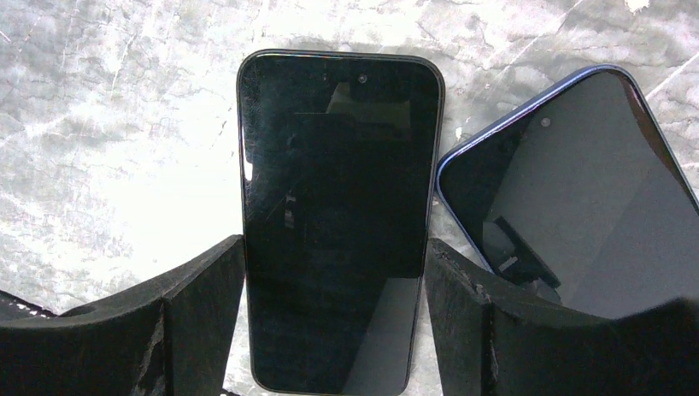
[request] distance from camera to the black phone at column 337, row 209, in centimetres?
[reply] 13.9cm
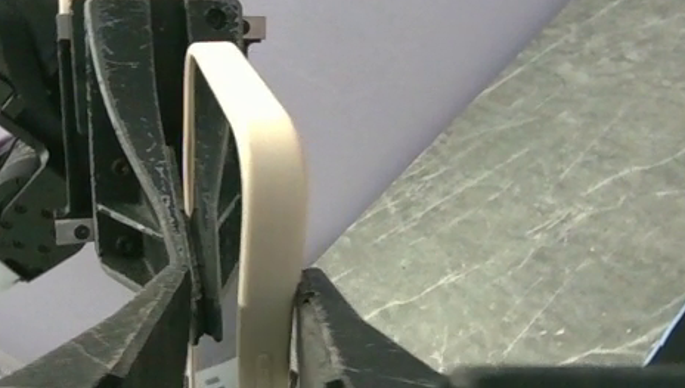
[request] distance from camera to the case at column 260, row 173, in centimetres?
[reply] 11.9cm
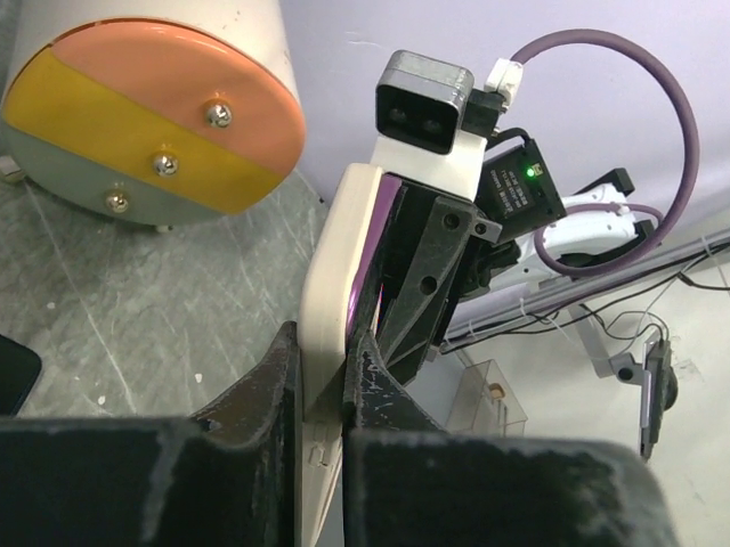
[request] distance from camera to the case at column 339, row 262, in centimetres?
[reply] 13.2cm
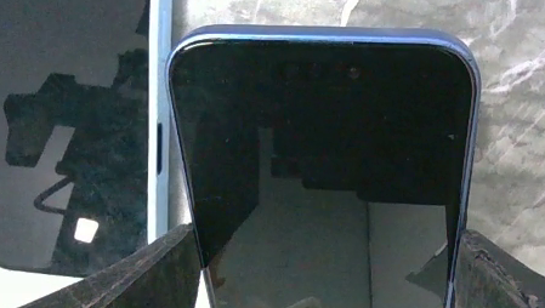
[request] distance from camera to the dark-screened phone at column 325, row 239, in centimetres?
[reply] 14.0cm
